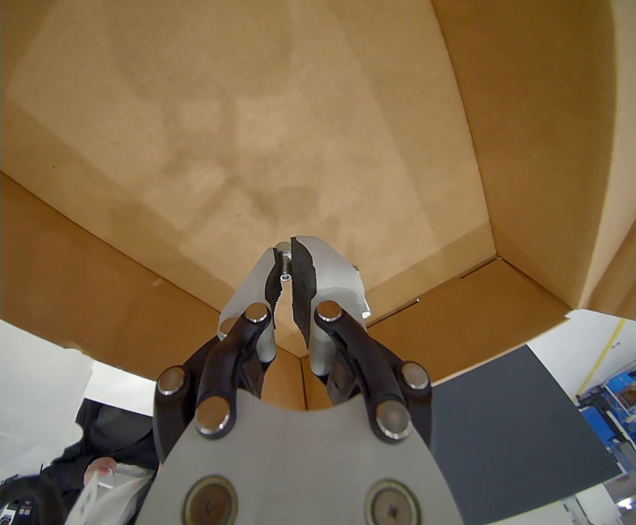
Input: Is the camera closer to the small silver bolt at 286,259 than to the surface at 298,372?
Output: Yes
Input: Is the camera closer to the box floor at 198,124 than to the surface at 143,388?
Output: Yes
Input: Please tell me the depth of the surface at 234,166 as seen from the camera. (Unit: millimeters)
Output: 123
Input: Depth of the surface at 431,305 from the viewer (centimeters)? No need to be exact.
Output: 20
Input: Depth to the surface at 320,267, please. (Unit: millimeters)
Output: 104
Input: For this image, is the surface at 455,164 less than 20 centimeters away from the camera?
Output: Yes
